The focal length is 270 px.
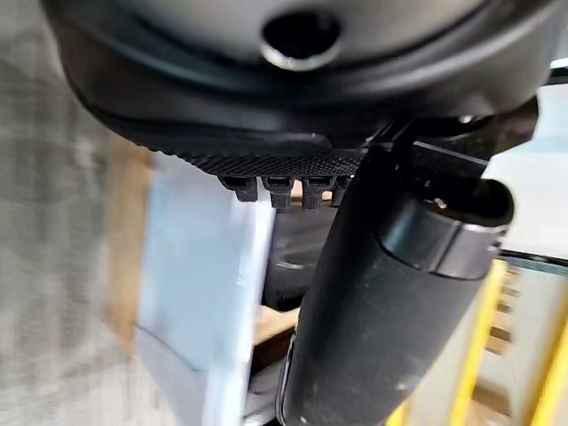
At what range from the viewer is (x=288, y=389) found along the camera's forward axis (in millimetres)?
99

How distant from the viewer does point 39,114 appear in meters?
0.447

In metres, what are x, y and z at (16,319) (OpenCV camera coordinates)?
(-0.513, 0.175, 0.478)

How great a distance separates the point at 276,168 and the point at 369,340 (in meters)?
0.060

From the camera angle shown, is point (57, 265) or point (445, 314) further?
point (57, 265)

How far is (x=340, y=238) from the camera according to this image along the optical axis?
0.075 m

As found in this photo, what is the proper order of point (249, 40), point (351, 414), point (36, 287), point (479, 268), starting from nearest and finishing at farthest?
point (249, 40)
point (479, 268)
point (351, 414)
point (36, 287)

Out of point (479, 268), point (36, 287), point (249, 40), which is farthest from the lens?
point (36, 287)

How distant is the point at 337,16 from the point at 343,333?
0.239 ft

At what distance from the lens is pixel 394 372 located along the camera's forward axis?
7.7cm

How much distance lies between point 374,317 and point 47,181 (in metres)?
0.624

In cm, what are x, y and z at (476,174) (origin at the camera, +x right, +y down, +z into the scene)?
(4.4, -1.2, 6.6)

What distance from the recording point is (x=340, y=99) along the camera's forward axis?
1.93 inches

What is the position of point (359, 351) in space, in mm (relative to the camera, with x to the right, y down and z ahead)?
(18, 37, 77)

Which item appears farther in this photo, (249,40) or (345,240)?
(345,240)

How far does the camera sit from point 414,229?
0.197ft

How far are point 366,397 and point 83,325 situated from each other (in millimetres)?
696

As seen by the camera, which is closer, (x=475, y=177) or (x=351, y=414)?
(x=475, y=177)

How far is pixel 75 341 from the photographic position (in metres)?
0.561

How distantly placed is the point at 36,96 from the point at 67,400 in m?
0.612

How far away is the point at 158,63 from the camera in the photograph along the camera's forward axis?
0.144 feet

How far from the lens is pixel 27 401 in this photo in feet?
1.684

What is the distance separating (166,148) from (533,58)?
0.239 ft
